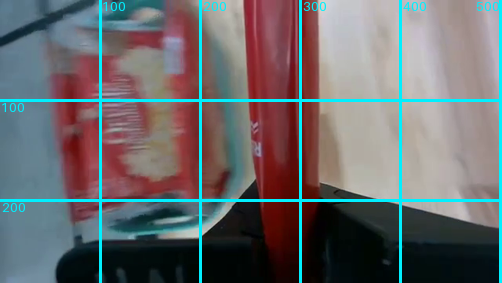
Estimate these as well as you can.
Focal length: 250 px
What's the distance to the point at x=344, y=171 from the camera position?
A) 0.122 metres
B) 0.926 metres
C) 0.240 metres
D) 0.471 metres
C
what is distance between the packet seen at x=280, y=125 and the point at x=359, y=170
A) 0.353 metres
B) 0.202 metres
B
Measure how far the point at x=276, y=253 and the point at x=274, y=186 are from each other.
0.017 metres.
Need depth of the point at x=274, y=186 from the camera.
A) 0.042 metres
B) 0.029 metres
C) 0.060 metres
C
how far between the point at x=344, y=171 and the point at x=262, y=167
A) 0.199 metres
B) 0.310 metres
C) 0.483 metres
A
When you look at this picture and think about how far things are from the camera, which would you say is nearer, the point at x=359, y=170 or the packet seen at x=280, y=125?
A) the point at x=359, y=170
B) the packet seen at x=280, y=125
B
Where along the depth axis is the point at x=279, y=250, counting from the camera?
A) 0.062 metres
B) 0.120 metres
A
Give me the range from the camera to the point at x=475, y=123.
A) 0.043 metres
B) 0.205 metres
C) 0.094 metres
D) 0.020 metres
B
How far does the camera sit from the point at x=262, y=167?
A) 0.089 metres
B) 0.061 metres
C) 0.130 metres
B
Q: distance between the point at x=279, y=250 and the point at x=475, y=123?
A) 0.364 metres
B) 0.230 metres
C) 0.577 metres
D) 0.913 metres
B
